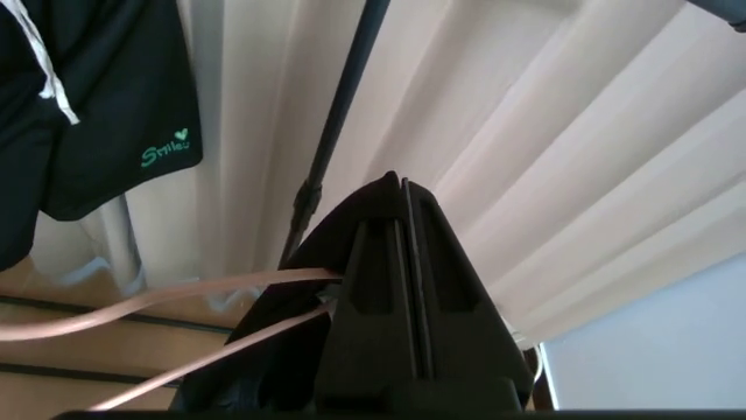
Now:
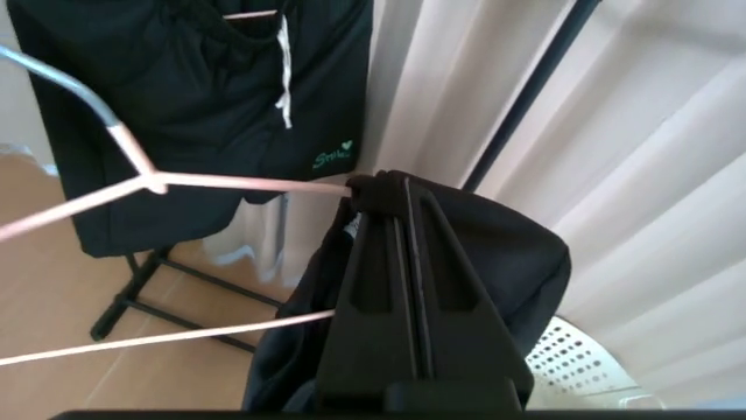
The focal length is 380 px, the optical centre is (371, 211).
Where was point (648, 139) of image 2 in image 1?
[500, 104]
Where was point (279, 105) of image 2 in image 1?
[46, 95]
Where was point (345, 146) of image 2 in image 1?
[180, 136]
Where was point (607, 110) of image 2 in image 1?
[459, 76]
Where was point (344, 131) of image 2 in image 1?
[173, 116]
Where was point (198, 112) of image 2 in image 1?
out of view
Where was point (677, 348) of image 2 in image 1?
[545, 290]
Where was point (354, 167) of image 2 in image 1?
[199, 158]
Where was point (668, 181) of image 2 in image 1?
[522, 144]
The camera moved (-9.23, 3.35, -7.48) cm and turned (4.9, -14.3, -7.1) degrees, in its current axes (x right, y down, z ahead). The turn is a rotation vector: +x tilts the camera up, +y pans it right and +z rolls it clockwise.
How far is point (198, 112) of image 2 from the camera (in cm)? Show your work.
Same point in image 1: out of view, so can't triangulate
Depth by eye ≈ 52.7 cm
